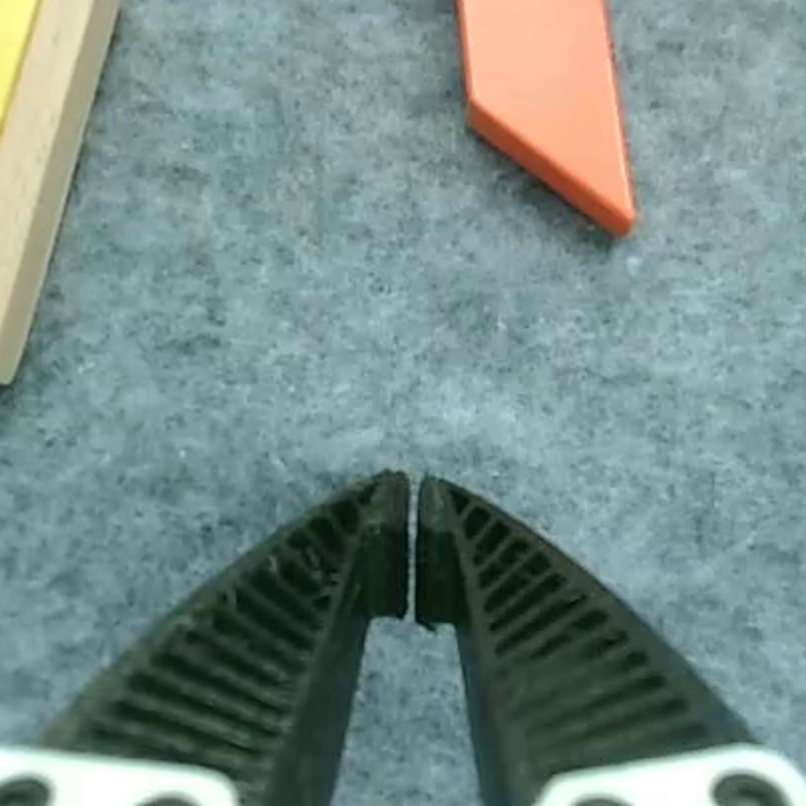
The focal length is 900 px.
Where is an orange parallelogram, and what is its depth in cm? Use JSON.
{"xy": [544, 100], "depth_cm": 15.2}
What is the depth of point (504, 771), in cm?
7.9
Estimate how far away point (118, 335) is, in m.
0.152
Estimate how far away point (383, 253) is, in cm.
15.5
